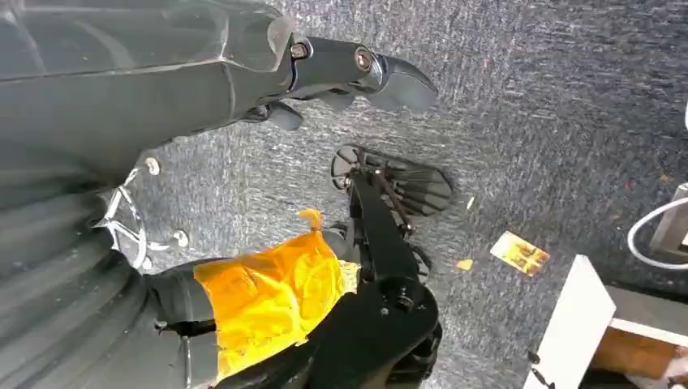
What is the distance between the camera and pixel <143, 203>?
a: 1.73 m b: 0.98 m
b
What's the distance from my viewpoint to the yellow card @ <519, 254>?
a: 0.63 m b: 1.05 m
a
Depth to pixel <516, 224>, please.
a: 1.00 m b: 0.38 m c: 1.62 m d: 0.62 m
d
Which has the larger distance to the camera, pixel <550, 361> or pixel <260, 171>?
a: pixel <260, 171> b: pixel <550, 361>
a
